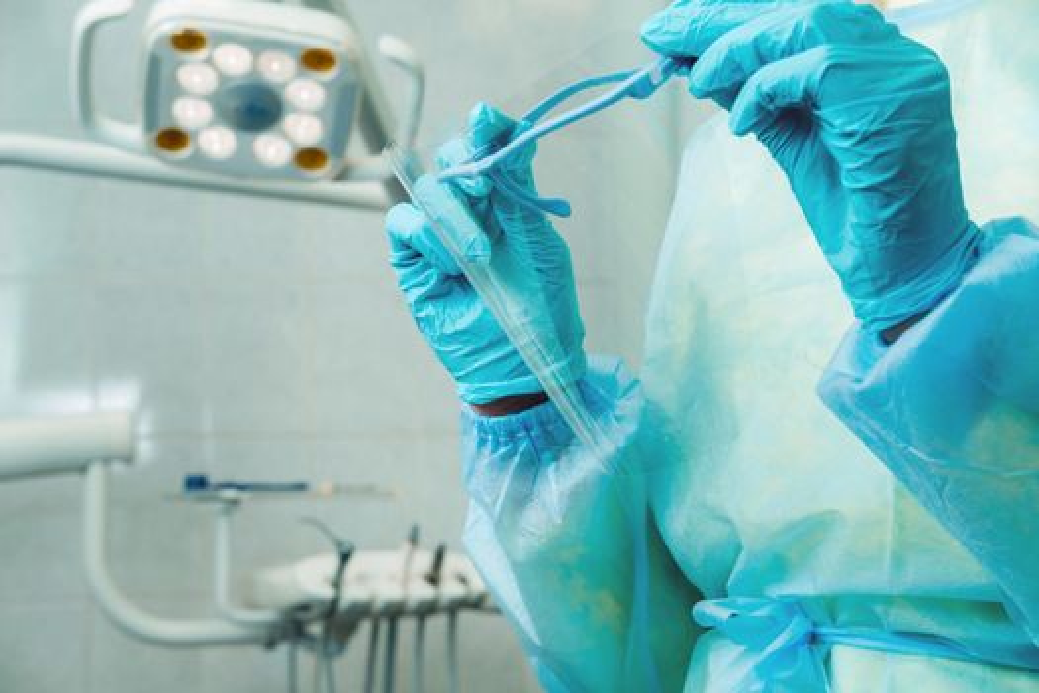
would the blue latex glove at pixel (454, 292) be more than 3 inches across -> yes
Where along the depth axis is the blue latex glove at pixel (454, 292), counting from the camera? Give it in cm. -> 105.7 centimetres
